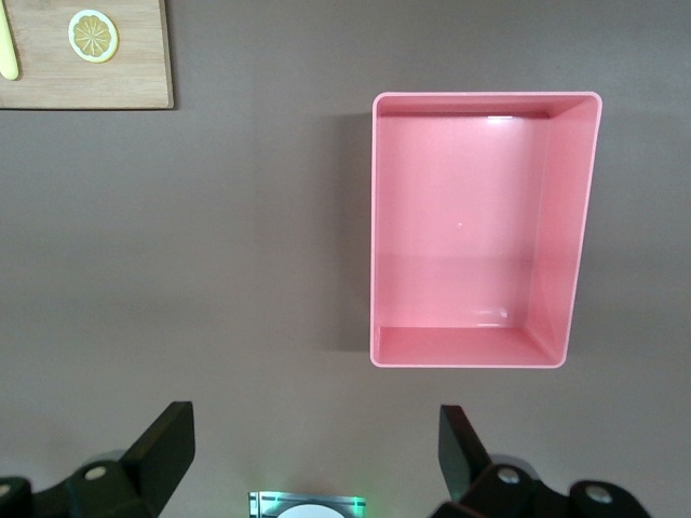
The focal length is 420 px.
> Is point x=131, y=54 at less than 30 cm from the camera? Answer yes or no.
No
> What's the additional depth of point x=195, y=315 compared with point x=583, y=201?
15.2 cm
> Distance of point x=27, y=145 relative to point x=131, y=54?
19.7 cm
> distance camera point x=32, y=25
51.4 cm
> Quick one: depth of point x=27, y=145?
56.1 cm
> I want to know how far point x=52, y=404 is from the camera.
66.7 cm
> What's the distance between point x=261, y=54 and point x=52, y=404?
63.0 cm
> If you stretched a string from point x=32, y=25 straight to point x=583, y=201, how long would it be?
69.3 cm
